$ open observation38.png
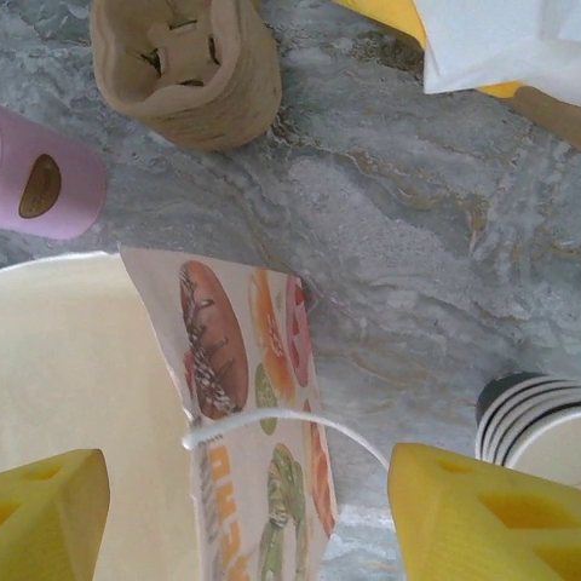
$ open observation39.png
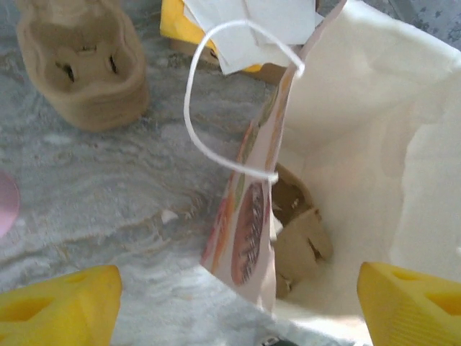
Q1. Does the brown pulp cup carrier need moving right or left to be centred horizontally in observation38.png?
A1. right

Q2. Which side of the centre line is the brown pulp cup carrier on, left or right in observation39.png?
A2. left

